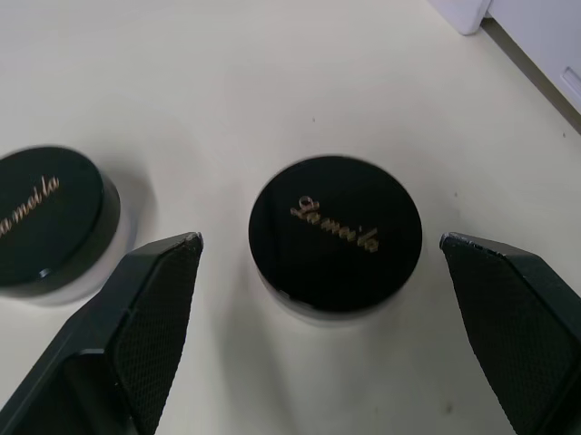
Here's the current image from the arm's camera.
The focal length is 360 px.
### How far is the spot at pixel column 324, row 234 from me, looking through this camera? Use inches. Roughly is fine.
Its depth is about 4in.

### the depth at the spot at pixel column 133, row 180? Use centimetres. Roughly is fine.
Looks like 14cm.

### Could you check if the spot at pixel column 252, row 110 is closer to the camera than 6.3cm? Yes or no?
no

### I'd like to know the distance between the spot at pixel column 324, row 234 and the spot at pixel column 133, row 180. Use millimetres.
My estimate is 84mm.

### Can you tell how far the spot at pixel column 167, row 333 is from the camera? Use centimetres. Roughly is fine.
7cm or so.

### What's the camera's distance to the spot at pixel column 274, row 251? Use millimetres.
Maybe 96mm.

